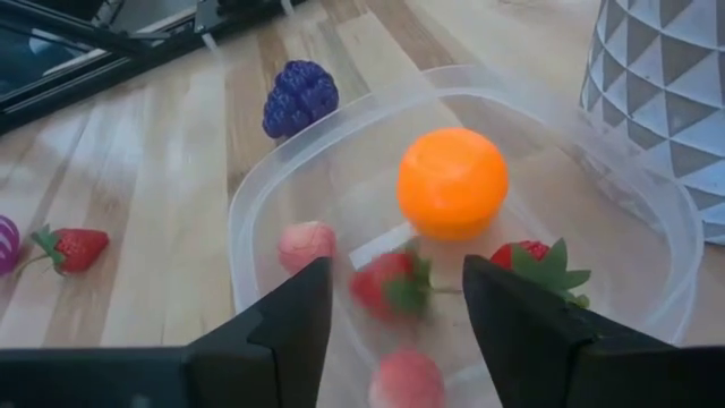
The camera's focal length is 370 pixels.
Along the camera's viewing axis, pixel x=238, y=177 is 28.6 centimeters out.
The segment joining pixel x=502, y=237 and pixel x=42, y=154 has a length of 49.2 centimeters.
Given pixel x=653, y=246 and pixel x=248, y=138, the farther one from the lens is pixel x=248, y=138.
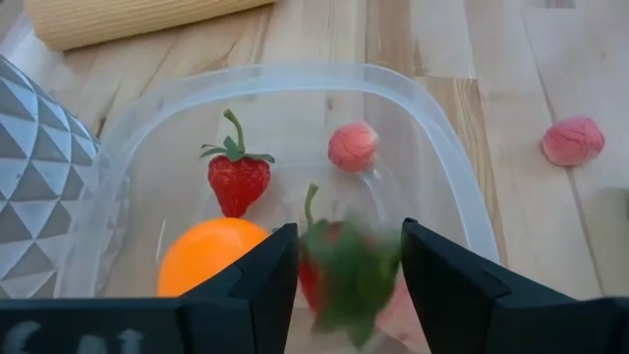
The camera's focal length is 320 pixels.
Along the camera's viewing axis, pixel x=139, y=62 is 24.1 centimeters out.
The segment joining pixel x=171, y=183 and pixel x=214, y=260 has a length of 9.3 centimeters.
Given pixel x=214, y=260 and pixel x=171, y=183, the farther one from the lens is pixel x=171, y=183.
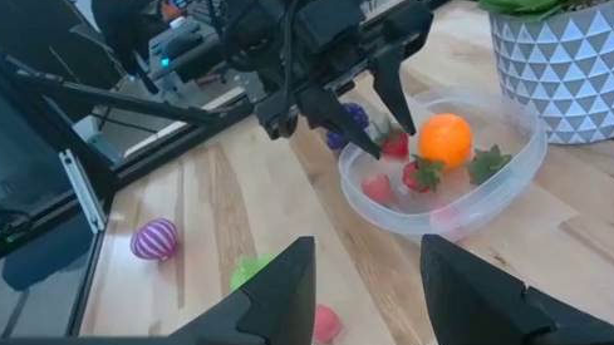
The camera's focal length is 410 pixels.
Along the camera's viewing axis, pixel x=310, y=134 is 59.8 centimeters out.
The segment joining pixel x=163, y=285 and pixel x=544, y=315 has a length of 47.9 centimeters.
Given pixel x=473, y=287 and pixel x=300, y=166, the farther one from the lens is pixel x=300, y=166.
